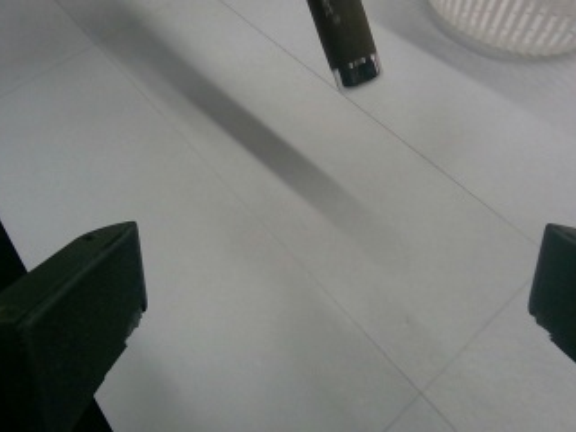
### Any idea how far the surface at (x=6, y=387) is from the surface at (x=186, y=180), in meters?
0.174 m.

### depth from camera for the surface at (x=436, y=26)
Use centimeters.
26.2 cm.

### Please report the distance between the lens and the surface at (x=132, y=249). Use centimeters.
8.6 cm.

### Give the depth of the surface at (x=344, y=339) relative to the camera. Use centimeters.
17.7 cm.

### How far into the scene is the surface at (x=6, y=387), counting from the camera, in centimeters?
5.7 cm.

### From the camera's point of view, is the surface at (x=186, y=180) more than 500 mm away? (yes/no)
No.

